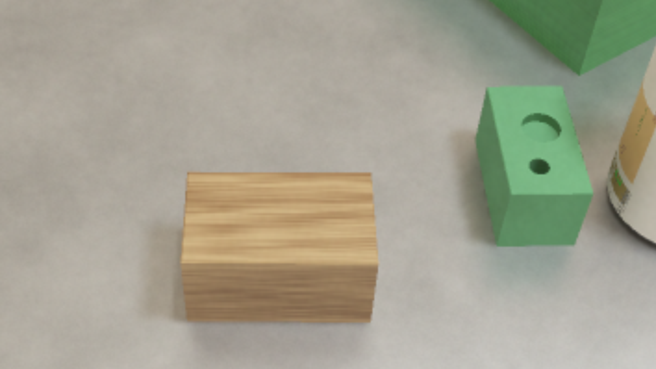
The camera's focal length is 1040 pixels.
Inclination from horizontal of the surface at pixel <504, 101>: 0°
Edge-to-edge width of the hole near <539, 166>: 0.009 m
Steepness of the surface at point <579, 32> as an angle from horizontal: 90°
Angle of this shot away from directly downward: 39°
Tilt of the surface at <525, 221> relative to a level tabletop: 90°
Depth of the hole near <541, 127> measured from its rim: 0.006 m
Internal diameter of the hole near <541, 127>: 0.018 m
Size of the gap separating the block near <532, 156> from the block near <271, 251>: 0.059 m
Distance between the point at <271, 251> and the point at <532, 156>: 0.127 m
